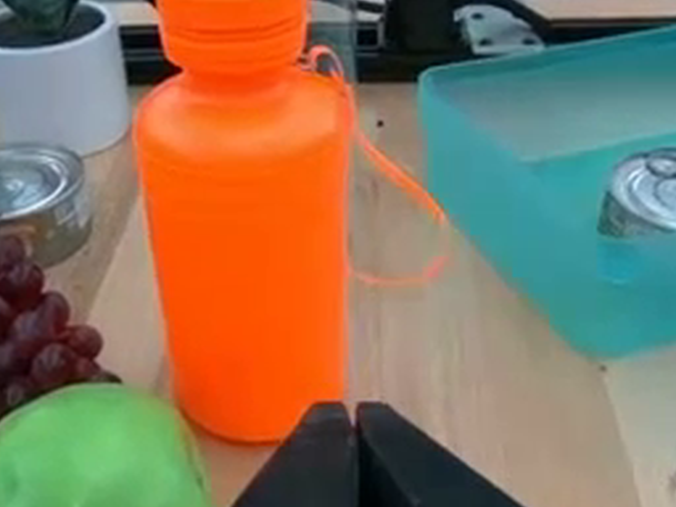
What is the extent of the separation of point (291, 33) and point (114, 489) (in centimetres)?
14.5

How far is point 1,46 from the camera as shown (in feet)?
1.70

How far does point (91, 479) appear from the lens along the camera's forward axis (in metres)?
0.24

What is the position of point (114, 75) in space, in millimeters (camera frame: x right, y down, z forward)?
(-142, -113, 535)

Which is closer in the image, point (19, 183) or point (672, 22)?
point (19, 183)

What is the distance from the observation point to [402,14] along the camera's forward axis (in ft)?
1.99

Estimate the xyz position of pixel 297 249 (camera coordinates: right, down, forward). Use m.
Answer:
(-0.015, -0.001, 0.292)

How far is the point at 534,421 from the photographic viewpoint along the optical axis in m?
0.35

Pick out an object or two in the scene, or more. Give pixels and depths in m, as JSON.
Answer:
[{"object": "apple", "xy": [80, 495], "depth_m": 0.233}, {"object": "orange bottle", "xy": [246, 183], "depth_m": 0.271}]

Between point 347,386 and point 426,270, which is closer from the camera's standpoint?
point 347,386

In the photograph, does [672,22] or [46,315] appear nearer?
[46,315]

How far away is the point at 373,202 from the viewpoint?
0.49 meters

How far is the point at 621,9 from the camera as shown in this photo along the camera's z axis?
28.42 inches

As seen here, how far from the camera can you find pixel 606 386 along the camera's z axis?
1.208 feet

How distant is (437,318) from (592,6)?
0.44 metres

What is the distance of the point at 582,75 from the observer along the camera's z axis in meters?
0.52

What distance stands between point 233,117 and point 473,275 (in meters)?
0.20

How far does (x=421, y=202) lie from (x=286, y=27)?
241mm
